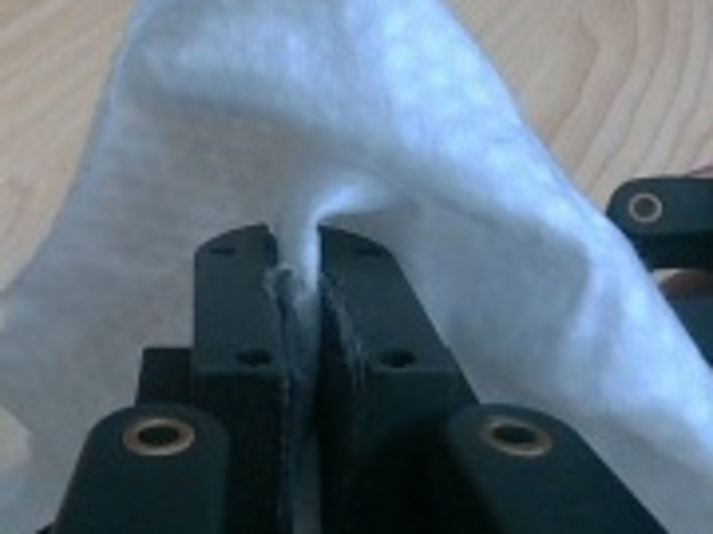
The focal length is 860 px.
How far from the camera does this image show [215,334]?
8.4 centimetres

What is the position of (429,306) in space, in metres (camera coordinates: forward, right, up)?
(0.105, 0.008, -0.005)

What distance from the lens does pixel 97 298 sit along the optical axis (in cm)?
12.6

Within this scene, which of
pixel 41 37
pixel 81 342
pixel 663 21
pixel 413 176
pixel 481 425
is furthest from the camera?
pixel 663 21

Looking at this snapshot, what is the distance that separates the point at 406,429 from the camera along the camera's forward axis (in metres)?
0.078

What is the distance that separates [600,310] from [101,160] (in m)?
0.067

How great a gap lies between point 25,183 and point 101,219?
12.2cm

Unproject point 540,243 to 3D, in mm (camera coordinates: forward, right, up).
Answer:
(100, 20, 3)

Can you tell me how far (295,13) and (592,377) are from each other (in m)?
0.053

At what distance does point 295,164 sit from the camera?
0.106 meters

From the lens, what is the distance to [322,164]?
10.3 cm

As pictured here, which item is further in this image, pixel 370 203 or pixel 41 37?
pixel 41 37

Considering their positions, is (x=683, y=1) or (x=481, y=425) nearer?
(x=481, y=425)

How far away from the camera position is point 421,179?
0.331ft

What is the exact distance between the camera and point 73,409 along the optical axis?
137 mm

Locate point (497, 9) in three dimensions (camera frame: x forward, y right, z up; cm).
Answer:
(35.9, 5.4, 10.3)

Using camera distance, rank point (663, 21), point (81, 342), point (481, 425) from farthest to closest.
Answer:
1. point (663, 21)
2. point (81, 342)
3. point (481, 425)

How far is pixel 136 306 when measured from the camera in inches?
4.86

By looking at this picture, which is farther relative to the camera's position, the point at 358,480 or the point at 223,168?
the point at 223,168

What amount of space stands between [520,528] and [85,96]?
225 mm

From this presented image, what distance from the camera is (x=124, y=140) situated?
0.375 feet

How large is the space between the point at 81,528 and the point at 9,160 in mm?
196
